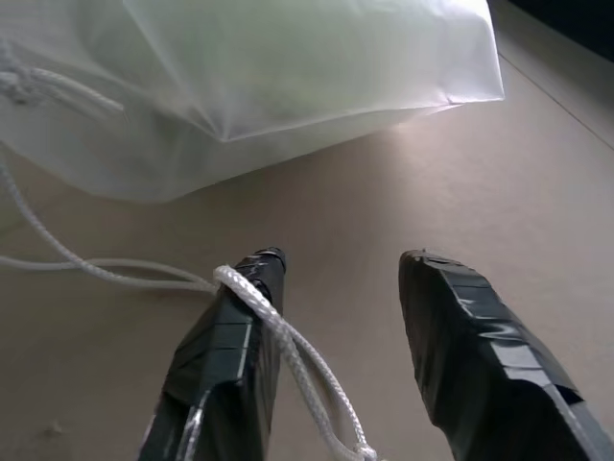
Q1. Does the spot at (328, 269) sit beyond the 9.9 cm mark from the camera? Return a boolean.
A1. true

Q2. In this picture, how far from the camera is the spot at (403, 240)? Round it. Answer in a sentence.
A2. Relative to the camera, the spot at (403, 240) sits at a depth of 16 cm.

Q3. Less than 45 cm from the camera: is that where the spot at (545, 105) is? Return a boolean.
A3. true

Q4. please estimate depth for the spot at (173, 292)
Round it. Answer in a sentence.
A4. From where the picture was taken, the spot at (173, 292) is about 14 cm away.

Q5. Is the spot at (460, 133) less than 30 cm away from where the picture was taken? Return a boolean.
A5. true

Q6. At what distance from the camera does the spot at (430, 172) appear? Round it. Answer in a sentence.
A6. From where the picture was taken, the spot at (430, 172) is about 19 cm away.

Q7. How far are the spot at (545, 105) and the spot at (328, 269) from each other? Round it. Answer in a sentence.
A7. A string stretched from the spot at (545, 105) to the spot at (328, 269) would measure 18 cm.

Q8. How much distance separates the camera from the spot at (469, 205)? Round it. Answer in a sentence.
A8. Looking through the camera, the spot at (469, 205) is about 18 cm away.

